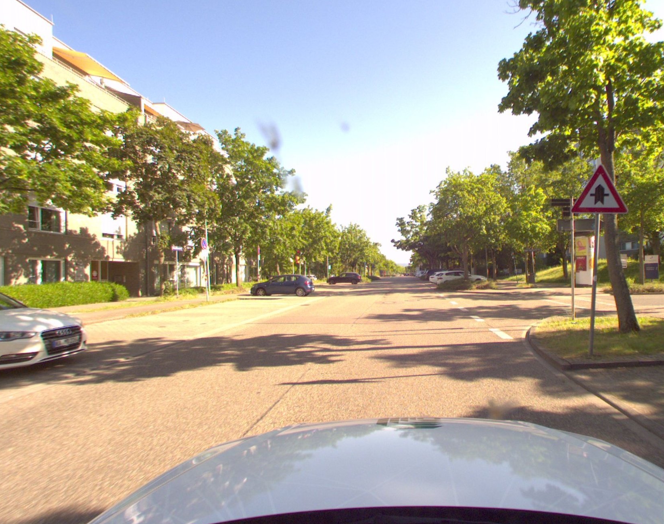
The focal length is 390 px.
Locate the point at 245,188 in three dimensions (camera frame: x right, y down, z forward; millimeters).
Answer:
(-5382, -4751, 27055)

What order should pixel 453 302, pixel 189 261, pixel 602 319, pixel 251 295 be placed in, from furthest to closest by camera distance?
pixel 189 261 > pixel 251 295 > pixel 453 302 > pixel 602 319

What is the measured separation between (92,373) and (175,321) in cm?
723

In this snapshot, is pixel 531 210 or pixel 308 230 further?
pixel 308 230

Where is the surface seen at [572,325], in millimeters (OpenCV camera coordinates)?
(5851, 1537, 8602)

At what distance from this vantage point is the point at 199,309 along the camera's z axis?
18.4 m

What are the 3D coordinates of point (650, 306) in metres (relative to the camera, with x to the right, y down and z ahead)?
(12.56, 1.72, 13.44)

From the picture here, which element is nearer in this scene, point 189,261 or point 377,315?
point 377,315

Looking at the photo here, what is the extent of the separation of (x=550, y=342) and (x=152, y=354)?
25.0 feet

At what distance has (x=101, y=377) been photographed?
6622mm

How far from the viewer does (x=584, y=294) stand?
21.0 metres

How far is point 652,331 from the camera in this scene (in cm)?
687

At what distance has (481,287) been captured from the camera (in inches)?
1061

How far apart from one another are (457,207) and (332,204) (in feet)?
79.2

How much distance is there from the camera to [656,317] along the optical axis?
908 cm

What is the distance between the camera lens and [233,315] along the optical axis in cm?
1544

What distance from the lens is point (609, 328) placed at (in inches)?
297

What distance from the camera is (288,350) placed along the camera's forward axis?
25.9 ft

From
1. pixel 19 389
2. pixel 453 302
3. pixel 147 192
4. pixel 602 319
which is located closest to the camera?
pixel 19 389

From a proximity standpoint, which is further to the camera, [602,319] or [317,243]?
[317,243]

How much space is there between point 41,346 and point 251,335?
4045mm

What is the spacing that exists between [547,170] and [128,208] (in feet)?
63.9

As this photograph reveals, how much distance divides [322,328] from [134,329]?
5368 mm
